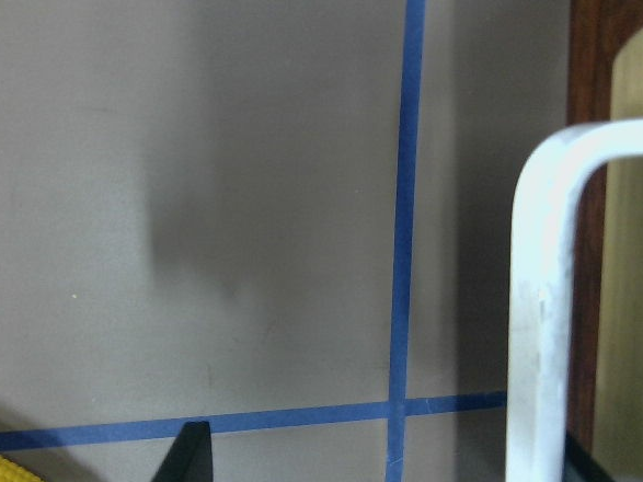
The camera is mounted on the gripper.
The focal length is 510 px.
From the viewpoint of this photo, point 635,409 is 182 mm away.
Comparing point 452,326 and the white handle at 539,310, the smaller distance from the camera belongs to the white handle at 539,310.
Looking through the camera, point 569,31 is about 269 mm away.
Point 623,179 sits deeper in the scene than point 555,455, by 56 mm.
The 3D distance between point 623,179 and the white handle at 539,310 comes to 74 mm.
The straight-line distance between point 555,455 and point 266,363 is 165 mm.
The distance from the camera to point 387,60 is 251 mm.
